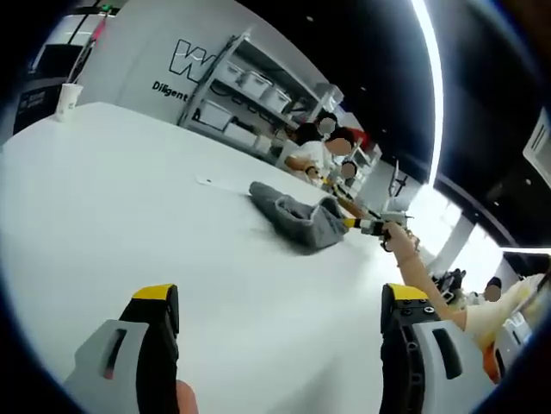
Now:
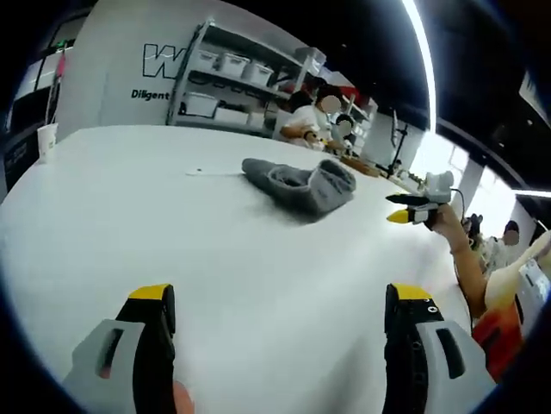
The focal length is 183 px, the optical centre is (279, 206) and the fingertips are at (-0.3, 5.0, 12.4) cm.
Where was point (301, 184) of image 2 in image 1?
[304, 218]
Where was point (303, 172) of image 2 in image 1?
[306, 207]
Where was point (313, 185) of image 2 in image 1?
[315, 221]
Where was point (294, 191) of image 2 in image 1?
[297, 222]
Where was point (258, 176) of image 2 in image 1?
[265, 201]
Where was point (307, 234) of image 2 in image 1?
[302, 265]
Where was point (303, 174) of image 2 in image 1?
[306, 209]
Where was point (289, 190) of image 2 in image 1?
[294, 221]
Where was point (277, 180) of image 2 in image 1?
[284, 209]
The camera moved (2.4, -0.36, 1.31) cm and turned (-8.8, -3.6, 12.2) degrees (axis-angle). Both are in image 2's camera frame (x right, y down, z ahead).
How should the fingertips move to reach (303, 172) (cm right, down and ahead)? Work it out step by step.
In image 1: (306, 207)
Lens distortion: small
Corrected for the turn = (306, 207) rotated by (8.8, 3.6, -12.2) degrees = (315, 172)
Shift in x = 315 - 303 = 12 px
Pixels from centre = 315 - 279 = 36 px
Depth = (focal length * move right - pixels from centre * move ahead) / shift = (183 * 2.4 - 36 * 1.31) / 12 = (439.2 - 47.16) / 12 = 392.04 / 12 = 32.7 cm
Right of the camera = (x - centre x) * depth / focal length = (303 - 279) * 32.7 / 183 = 4.3 cm
Down from the camera = (y - centre y) * depth / focal length = (172 - 206) * 32.7 / 183 = -6.1 cm
Offset = (right, down, depth) - fingertips = (4.3, -6.1, 32.7) - (-0.3, 5.0, 12.4) = (4.6, -11.1, 20.3) cm
If I closed now, would that point be between the fingertips? no
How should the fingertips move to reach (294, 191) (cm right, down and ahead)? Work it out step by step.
In image 1: (297, 222)
Lens distortion: small
Corrected for the turn = (297, 222) rotated by (8.8, 3.6, -12.2) degrees = (309, 189)
Shift in x = 309 - 294 = 15 px
Pixels from centre = 309 - 279 = 30 px
Depth = (focal length * move right - pixels from centre * move ahead) / shift = (183 * 2.4 - 30 * 1.31) / 15 = (439.2 - 39.3) / 15 = 399.9 / 15 = 26.7 cm
Right of the camera = (x - centre x) * depth / focal length = (294 - 279) * 26.7 / 183 = 2.2 cm
Down from the camera = (y - centre y) * depth / focal length = (191 - 206) * 26.7 / 183 = -2.2 cm
Offset = (right, down, depth) - fingertips = (2.2, -2.2, 26.7) - (-0.3, 5.0, 12.4) = (2.5, -7.2, 14.3) cm
If I closed now, would that point be between the fingertips? no
